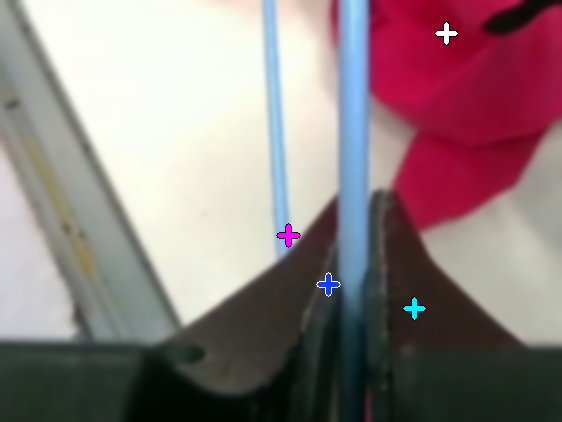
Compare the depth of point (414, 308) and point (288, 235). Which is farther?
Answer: point (288, 235)
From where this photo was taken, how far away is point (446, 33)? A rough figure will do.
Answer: around 43 centimetres
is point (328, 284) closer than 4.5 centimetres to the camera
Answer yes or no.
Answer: no
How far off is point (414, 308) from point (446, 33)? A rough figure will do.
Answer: around 36 centimetres
